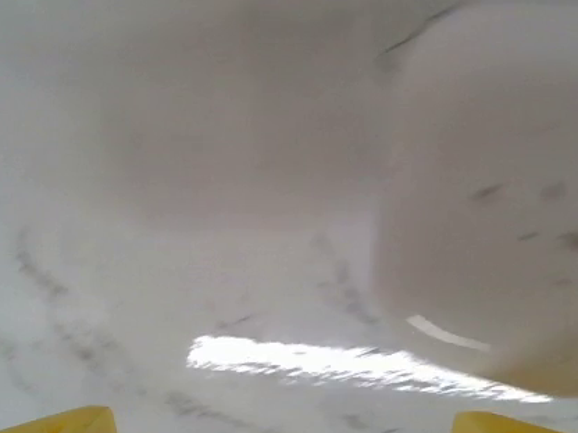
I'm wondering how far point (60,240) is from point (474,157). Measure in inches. Just about 3.8 in.
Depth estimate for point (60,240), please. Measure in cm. 13.0 cm, roughly.
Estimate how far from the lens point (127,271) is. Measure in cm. It's 12.7 cm away.
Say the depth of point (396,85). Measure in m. I'd say 0.093 m.
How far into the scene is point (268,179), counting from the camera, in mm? The camera is 107 mm from point (268,179).
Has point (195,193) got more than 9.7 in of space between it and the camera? No
